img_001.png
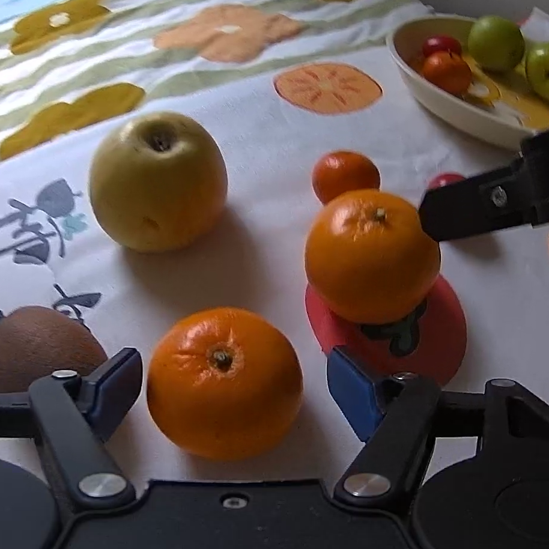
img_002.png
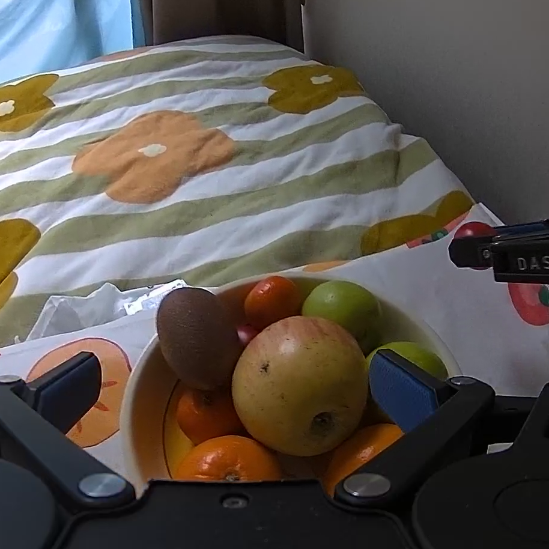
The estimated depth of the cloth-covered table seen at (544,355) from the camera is 271 millimetres.
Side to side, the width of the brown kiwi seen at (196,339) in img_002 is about 44 millimetres.
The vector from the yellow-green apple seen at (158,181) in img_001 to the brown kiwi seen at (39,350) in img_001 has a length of 91 millimetres.
